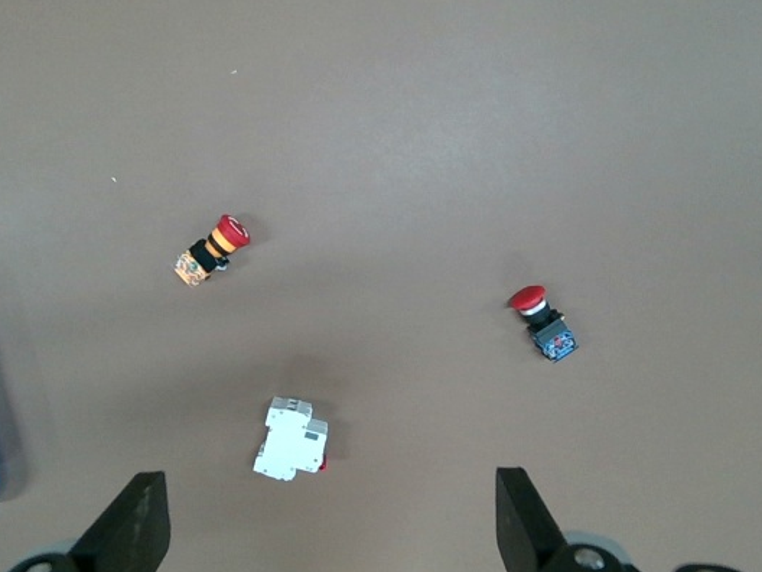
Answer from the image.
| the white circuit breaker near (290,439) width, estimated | 65 millimeters |
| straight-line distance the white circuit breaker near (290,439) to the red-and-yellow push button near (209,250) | 212 millimeters |
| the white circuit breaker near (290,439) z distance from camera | 582 millimeters |
